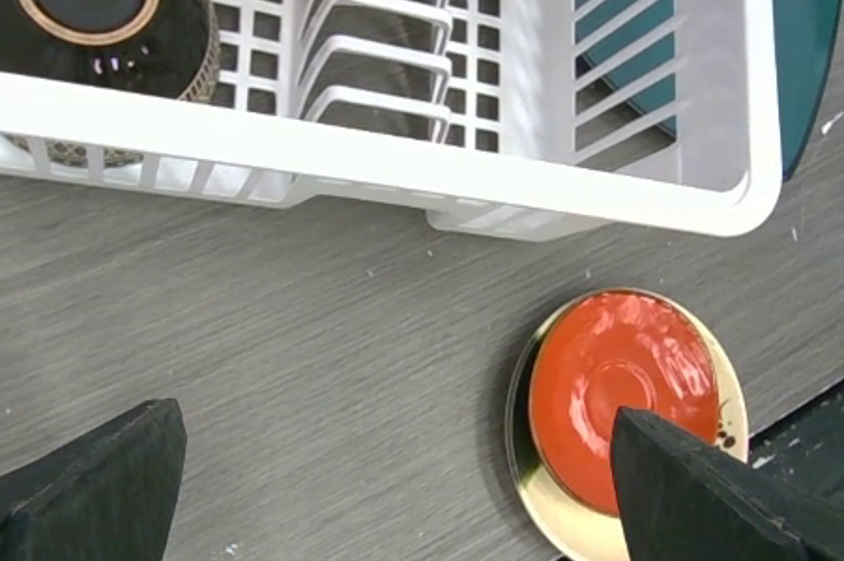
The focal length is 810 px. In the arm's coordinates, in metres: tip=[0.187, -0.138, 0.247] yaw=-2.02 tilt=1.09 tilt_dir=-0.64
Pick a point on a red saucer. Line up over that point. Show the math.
Red saucer: pixel (625, 356)
Spot straight below the gripper: (218, 445)
Gap right in the image ≈ 0.210 m
Gap up in the image ≈ 0.048 m
Image right, in the arm's axes = (cos(yaw), sin(yaw)) = (cos(-2.02), sin(-2.02)) = (-0.434, -0.901)
Image up, in the arm's axes = (-sin(yaw), cos(yaw)) = (0.901, -0.434)
Move = gap right × image right + gap up × image up = 0.210 × (-0.434, -0.901) + 0.048 × (0.901, -0.434) = (-0.048, -0.210) m
Target = tip + move = (0.187, -0.138) + (-0.048, -0.210) = (0.139, -0.348) m
Length of the move = √((-0.048)² + (-0.210)²) = 0.215 m
Lined up before moving (within 0.02 m)? 0.215 ≥ 0.02, so no
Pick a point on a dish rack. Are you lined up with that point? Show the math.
Dish rack: pixel (405, 53)
Spot straight below the gripper: (218, 445)
Gap right in the image ≈ 0.067 m
Gap up in the image ≈ 0.173 m
Image right, in the arm's axes = (cos(yaw), sin(yaw)) = (cos(-2.02), sin(-2.02)) = (-0.434, -0.901)
Image up, in the arm's axes = (-sin(yaw), cos(yaw)) = (0.901, -0.434)
Move = gap right × image right + gap up × image up = 0.067 × (-0.434, -0.901) + 0.173 × (0.901, -0.434) = (0.127, -0.135) m
Target = tip + move = (0.187, -0.138) + (0.127, -0.135) = (0.314, -0.273) m
Length of the move = √(0.127² + (-0.135)²) = 0.185 m
Lined up (within 0.02 m)? 0.185 ≥ 0.02, so no
